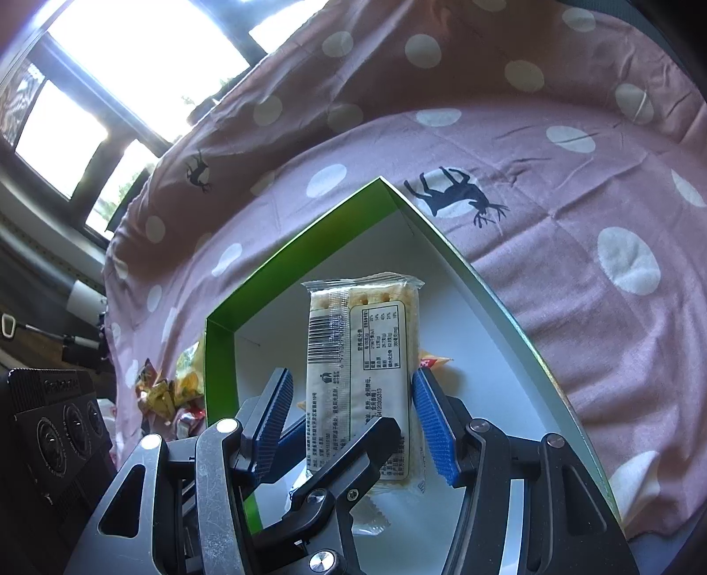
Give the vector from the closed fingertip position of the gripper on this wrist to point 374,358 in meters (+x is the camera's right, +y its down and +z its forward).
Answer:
(0.009, -0.011, -0.009)

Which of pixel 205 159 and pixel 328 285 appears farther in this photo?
pixel 205 159

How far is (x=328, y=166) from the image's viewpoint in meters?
0.375

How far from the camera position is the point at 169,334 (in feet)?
1.336

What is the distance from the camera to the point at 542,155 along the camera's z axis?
211 millimetres

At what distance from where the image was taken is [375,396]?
116 millimetres

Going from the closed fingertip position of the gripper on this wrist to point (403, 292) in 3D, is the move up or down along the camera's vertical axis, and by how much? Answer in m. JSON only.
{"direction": "up", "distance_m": 0.041}

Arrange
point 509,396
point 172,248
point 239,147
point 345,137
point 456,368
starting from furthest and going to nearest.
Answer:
point 172,248 → point 239,147 → point 345,137 → point 456,368 → point 509,396

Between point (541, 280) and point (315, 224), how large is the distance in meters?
0.175

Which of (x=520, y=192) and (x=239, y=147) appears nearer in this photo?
(x=520, y=192)

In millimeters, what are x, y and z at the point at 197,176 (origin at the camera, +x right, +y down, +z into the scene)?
(-335, -273, 478)

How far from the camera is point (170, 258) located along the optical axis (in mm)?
561

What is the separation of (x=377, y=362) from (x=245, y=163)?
1.676 ft

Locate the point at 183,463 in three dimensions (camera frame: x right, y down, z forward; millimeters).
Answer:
(-51, 49, 60)

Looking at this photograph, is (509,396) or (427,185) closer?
(509,396)

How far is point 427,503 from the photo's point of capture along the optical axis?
5.21 inches

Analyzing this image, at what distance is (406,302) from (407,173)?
0.223m

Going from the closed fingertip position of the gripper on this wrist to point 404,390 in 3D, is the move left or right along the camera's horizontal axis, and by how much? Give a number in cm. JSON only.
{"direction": "right", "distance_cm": 2.2}

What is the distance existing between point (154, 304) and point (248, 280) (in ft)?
1.666

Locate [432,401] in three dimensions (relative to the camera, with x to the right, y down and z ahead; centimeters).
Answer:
(2.9, 3.6, 9.2)

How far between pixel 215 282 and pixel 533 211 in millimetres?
430

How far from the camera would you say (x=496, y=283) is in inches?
7.18

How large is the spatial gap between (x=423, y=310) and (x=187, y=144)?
628mm

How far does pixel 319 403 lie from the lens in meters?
0.122

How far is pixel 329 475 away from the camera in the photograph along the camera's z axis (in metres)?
0.084

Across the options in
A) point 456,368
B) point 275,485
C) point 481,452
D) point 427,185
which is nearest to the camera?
point 481,452

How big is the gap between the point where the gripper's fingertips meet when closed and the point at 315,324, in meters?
0.033
